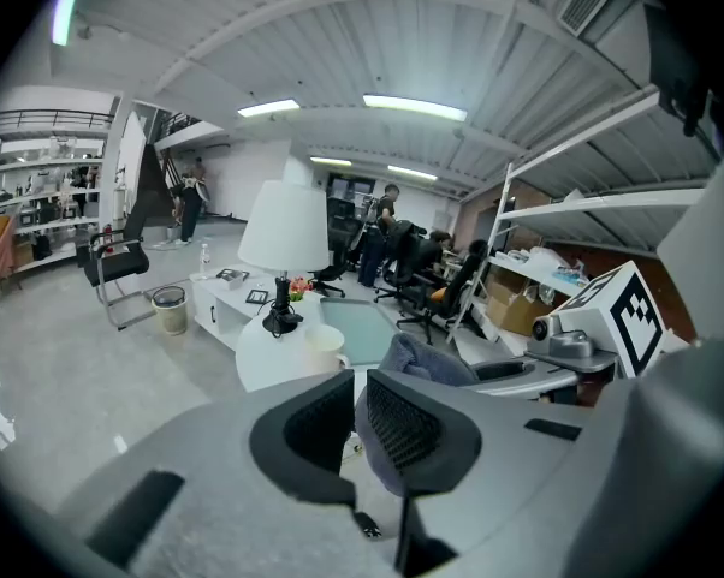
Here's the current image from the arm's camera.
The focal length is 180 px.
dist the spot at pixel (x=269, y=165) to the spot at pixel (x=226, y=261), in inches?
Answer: 119.8 inches.
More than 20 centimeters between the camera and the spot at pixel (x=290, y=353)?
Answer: Yes.
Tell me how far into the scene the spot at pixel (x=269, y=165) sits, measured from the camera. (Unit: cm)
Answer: 379.2 centimeters.
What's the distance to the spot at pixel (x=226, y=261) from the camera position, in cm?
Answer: 247.7 centimeters.
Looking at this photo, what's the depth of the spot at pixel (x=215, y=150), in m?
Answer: 3.606 meters.
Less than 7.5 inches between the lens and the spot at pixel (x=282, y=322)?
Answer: No.
